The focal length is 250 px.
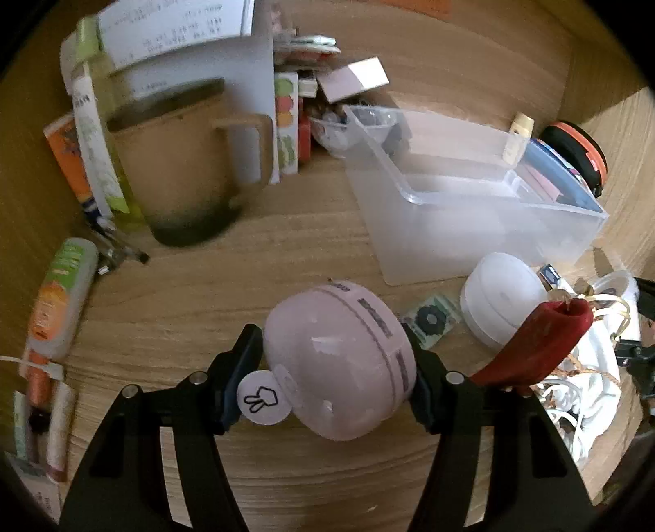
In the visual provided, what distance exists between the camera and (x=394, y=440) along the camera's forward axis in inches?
3.90

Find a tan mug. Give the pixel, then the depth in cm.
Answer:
[184, 163], 12.7 cm

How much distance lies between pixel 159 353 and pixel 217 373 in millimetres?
78

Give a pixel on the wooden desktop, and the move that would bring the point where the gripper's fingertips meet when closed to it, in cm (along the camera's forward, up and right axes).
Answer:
[245, 278], offset (3.2, 2.6, -5.4)

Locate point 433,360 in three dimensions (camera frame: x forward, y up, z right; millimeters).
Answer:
(86, -37, 41)

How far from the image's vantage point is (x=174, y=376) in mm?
114

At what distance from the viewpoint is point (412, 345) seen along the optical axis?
0.095 meters

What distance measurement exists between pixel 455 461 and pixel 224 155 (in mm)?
191

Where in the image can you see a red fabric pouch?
(540, 343)

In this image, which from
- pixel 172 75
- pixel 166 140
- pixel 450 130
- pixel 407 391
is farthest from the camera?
pixel 450 130

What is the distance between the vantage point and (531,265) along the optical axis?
7.00 inches

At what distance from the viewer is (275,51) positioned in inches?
5.90

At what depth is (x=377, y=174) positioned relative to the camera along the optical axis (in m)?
0.144

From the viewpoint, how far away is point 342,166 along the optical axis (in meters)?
0.267

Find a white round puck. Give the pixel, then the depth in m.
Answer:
[503, 303], 0.119 m

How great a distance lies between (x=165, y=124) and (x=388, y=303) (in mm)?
172

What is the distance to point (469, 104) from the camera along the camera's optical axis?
294 mm

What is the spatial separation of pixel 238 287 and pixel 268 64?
0.564ft

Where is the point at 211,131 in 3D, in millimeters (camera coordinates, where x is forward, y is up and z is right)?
(127, 82, -71)

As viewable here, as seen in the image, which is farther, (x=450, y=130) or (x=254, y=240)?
(x=450, y=130)

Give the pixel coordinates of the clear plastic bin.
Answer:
(470, 205)

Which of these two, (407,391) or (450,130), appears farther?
(450,130)

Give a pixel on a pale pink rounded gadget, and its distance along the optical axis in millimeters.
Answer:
[339,364], 71 millimeters
